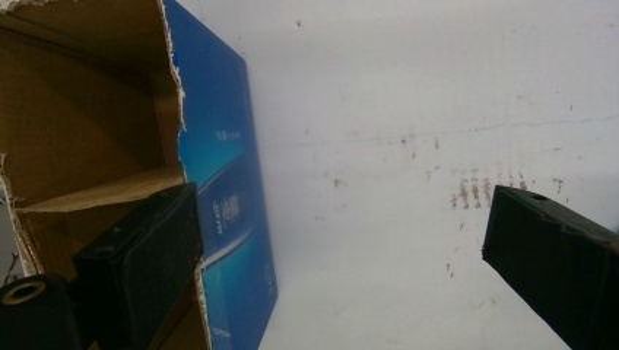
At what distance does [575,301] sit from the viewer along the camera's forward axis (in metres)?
0.06

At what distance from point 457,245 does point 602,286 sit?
278 millimetres

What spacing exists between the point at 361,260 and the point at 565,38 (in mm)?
278

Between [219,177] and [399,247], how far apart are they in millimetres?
204

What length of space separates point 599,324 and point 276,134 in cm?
27.6

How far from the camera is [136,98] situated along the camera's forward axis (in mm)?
281

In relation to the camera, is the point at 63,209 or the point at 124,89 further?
the point at 124,89

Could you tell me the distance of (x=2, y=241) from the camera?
105.0cm

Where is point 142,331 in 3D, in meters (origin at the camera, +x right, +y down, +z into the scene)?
(-0.036, 0.033, 0.067)

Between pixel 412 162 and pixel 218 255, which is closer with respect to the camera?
pixel 218 255

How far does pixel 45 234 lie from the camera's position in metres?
0.18

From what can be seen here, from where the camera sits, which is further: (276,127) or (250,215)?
(276,127)

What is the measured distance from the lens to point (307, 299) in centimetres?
34.0

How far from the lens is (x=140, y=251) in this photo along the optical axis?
66mm

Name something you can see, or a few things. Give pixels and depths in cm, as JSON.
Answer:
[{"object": "cardboard box", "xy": [89, 139], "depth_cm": 22.4}]

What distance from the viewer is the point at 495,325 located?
330 mm

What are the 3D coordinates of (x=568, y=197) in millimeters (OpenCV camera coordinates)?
(250, 22, 303)

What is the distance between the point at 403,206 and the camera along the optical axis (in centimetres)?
31.6
